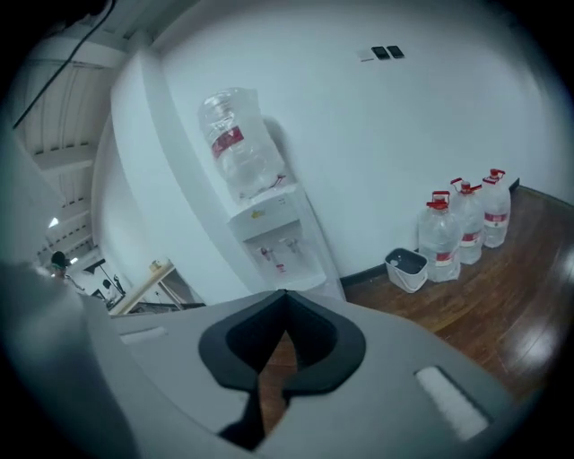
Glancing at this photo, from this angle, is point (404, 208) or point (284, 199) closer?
point (284, 199)

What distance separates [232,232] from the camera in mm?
510

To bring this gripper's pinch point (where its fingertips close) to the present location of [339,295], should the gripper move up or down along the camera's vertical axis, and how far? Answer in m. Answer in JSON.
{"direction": "down", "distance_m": 0.296}

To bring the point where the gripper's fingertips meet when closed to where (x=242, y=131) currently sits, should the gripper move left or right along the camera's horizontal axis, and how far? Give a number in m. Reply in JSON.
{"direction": "left", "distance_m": 0.153}

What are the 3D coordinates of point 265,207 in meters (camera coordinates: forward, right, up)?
(0.446, -0.076, 0.067)

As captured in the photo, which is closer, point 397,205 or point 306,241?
point 306,241

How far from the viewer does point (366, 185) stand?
67.2cm

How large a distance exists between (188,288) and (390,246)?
2.12 metres

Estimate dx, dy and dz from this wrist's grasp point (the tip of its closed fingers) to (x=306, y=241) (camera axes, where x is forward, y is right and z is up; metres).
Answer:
(0.391, 0.073, 0.000)

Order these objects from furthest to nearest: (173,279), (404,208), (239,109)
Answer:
(173,279) → (404,208) → (239,109)

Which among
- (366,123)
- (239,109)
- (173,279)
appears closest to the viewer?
(239,109)

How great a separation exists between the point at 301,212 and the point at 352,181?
43.5 centimetres

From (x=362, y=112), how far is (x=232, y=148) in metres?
0.67

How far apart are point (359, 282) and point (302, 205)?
2.710ft

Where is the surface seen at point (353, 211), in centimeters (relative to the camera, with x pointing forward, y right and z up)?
(74.0, 38.0, 9.5)

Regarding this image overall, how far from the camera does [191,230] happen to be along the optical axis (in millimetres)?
648

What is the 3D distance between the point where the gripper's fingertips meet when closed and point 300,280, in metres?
0.52

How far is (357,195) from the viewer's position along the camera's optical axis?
704 mm

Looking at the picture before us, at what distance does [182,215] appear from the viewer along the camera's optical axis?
620 millimetres

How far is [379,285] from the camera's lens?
2.620 feet

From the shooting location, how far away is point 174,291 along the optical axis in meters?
1.50

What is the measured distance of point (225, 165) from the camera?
45.8 centimetres

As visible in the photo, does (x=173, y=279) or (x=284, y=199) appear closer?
(x=284, y=199)

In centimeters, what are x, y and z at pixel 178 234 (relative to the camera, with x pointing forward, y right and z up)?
(67.8, -66.2, -4.2)

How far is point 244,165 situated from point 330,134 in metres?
0.48

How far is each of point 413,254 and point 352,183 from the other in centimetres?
59.4

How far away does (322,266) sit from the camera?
53.5cm
